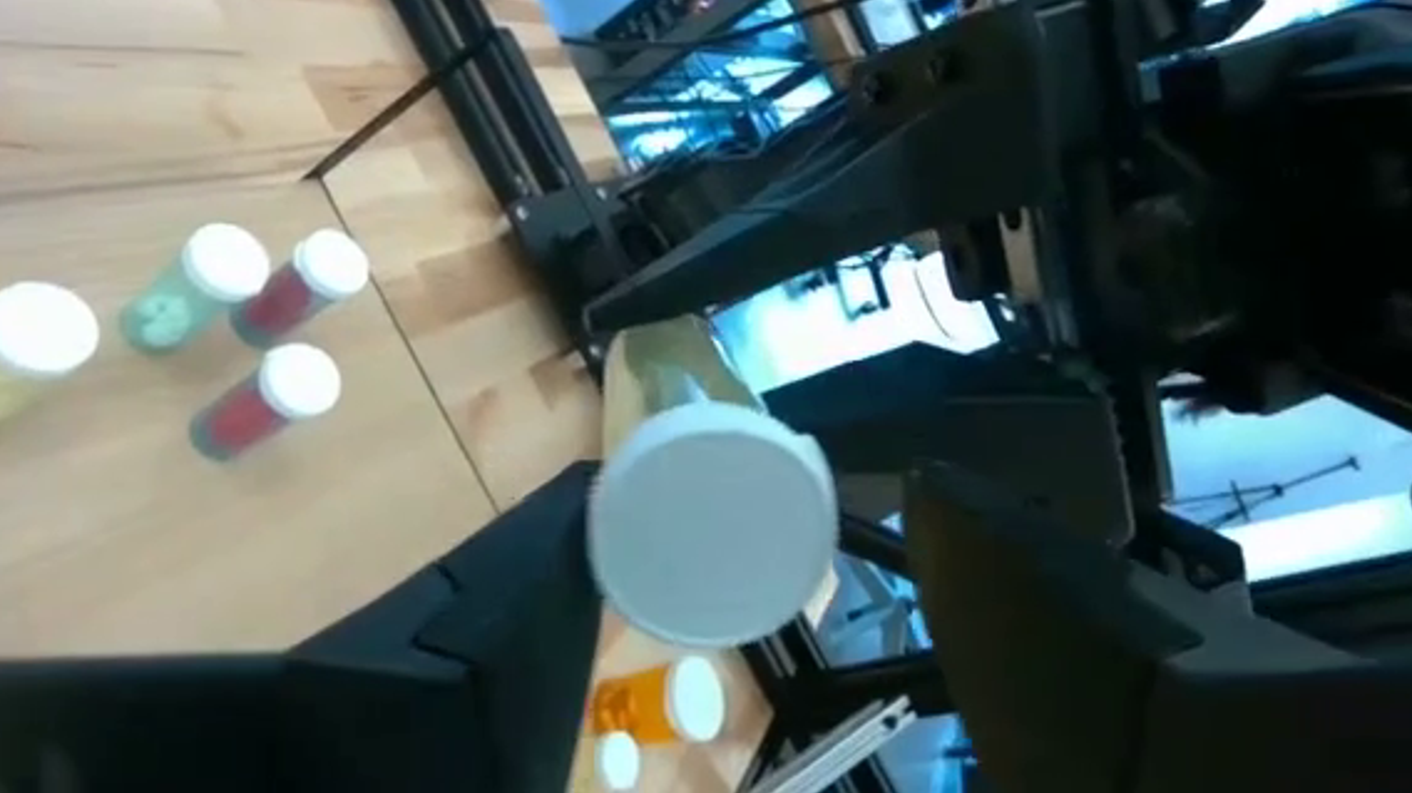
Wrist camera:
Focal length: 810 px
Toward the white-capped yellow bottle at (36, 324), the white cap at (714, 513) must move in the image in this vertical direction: up.
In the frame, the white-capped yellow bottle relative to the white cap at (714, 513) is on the left.
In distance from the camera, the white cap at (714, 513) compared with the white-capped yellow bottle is closer.
